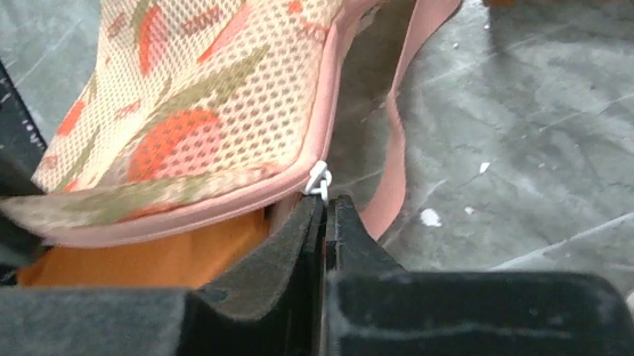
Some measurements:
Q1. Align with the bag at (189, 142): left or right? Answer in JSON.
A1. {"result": "left"}

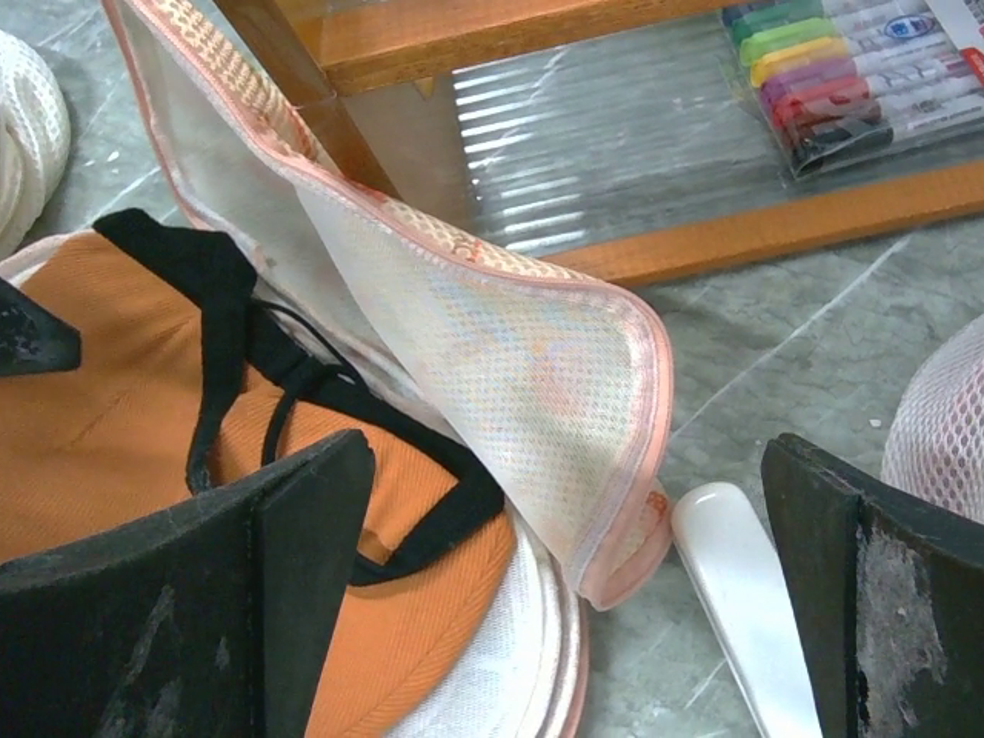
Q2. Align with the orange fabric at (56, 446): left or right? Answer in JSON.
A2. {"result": "left"}

